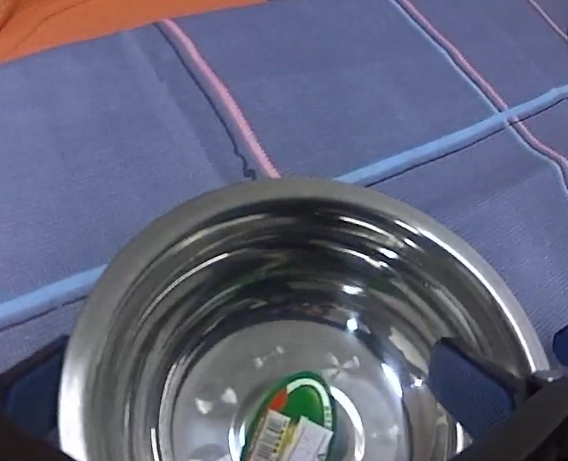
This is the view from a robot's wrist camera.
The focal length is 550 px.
how much deeper in the frame is the blue checked tablecloth at (28, 161) than the spot at (422, 431)
a) 1.2 in
b) 2.4 in
a
Between the steel bowl at (295, 346) and the spot at (559, 40), how much farther out is the latter?
a) 29.0 in
b) 8.1 in
c) 15.3 in
d) 54.9 in
b
Please report the distance between the lens and the spot at (311, 290).
a) 7.0 in
b) 4.3 in
c) 2.7 in
a
How much is the distance from the blue checked tablecloth at (28, 161) to the steel bowl at (295, 346)?
a) 3.4 in
b) 2.3 in
c) 1.5 in
d) 5.1 in
d
what is distance of the spot at (448, 1) to the camera
a) 9.0 in
b) 14.2 in
c) 35.5 in
d) 22.5 in
b
Who is nearer to the camera, the spot at (339, 438) or the spot at (200, 110)?
a) the spot at (200, 110)
b) the spot at (339, 438)
b
